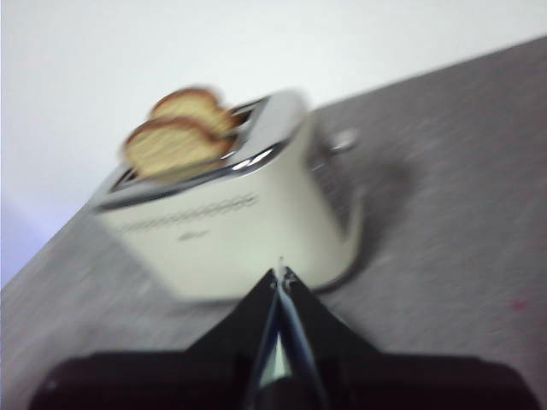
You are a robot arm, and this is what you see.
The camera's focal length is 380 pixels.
Left or right of the claw is the toaster near 221,222?
left
Left or right of the claw is the bread near 170,144?
left
how far do the fingers have to go forward to get to the toaster near 221,222
Give it in centimetres.
21.3 centimetres
How far forward, along the gripper's axis, is the bread near 170,144 from the tips of the jaws (centimetres)?
23.8 centimetres
